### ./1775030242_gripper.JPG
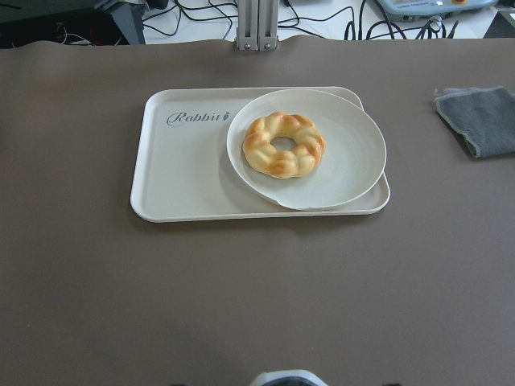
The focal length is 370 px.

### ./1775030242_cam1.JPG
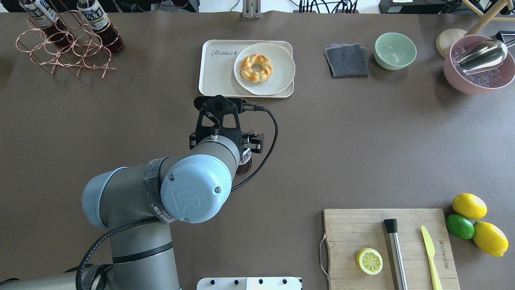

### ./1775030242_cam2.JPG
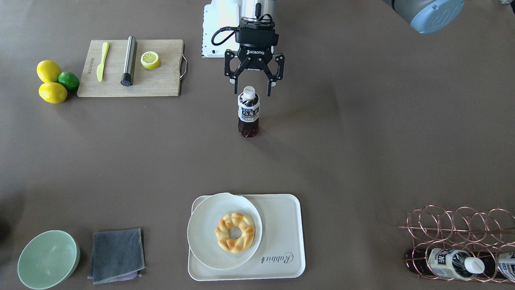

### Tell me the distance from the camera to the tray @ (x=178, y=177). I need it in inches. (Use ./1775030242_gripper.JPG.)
~18 inches.

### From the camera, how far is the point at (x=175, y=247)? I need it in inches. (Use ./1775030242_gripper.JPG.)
~16 inches.

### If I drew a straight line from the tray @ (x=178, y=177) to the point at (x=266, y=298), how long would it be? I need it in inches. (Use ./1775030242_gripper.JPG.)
~7 inches.

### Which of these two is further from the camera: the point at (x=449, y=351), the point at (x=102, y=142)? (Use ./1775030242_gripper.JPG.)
The point at (x=102, y=142).

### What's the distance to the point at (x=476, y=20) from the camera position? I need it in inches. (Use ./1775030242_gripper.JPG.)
~35 inches.

